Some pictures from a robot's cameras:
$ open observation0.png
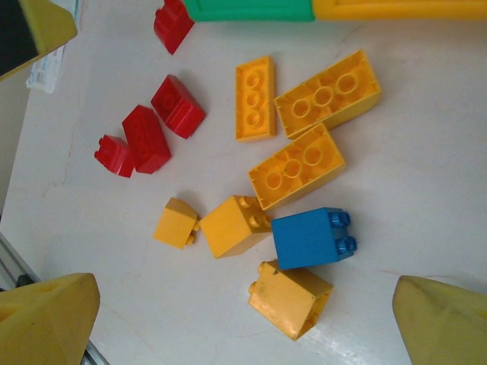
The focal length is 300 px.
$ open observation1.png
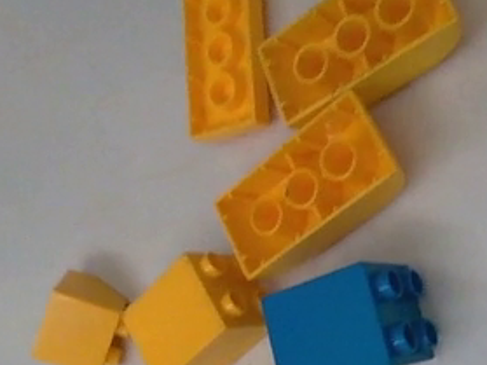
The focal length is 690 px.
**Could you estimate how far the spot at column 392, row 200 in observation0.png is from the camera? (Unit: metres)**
0.182 m

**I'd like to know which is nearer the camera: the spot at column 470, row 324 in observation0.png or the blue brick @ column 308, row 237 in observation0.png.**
the spot at column 470, row 324 in observation0.png

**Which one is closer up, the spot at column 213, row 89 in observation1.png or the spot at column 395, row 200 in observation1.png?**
the spot at column 395, row 200 in observation1.png

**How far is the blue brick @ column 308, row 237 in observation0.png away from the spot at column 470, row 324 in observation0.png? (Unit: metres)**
0.114 m

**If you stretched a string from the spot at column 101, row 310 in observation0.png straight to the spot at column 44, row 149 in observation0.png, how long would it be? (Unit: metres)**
0.285 m

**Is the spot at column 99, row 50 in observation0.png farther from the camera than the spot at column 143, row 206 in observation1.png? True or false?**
true

